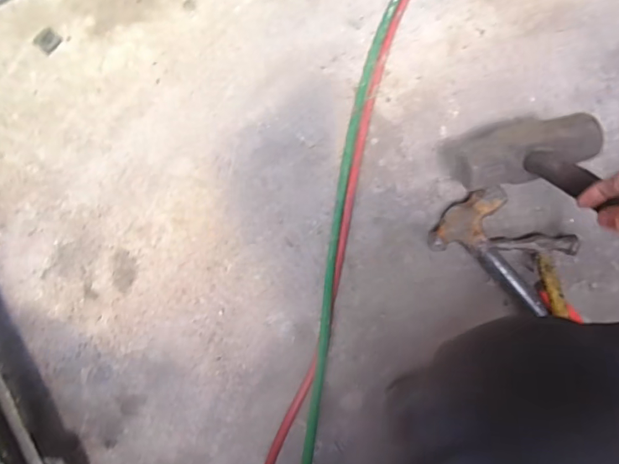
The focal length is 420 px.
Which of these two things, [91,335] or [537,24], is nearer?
[91,335]

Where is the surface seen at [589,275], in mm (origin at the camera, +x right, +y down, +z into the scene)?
(388, 60, 592)

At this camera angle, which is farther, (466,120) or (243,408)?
(466,120)

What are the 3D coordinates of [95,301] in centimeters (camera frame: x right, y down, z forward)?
(-29.0, 9.4, 56.1)

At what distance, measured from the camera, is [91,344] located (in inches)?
21.74

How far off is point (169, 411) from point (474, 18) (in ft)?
2.35

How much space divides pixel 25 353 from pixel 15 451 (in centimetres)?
13.3

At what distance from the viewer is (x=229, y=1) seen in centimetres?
63.9

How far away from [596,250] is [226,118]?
1.833 feet

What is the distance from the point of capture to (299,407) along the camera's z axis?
0.55 meters

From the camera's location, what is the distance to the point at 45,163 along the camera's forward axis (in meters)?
0.59

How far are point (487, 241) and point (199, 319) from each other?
397 millimetres

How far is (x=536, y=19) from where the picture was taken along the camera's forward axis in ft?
2.08

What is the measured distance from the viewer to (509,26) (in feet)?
2.08

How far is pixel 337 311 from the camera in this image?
573mm

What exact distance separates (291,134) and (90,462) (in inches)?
20.06

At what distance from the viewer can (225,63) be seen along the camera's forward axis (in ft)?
2.03

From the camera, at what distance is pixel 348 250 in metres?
0.58

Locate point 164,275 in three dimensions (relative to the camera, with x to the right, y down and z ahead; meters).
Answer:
(-0.201, 0.059, 0.573)

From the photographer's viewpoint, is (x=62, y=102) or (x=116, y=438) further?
(x=62, y=102)

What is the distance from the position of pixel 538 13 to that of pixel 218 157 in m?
0.54
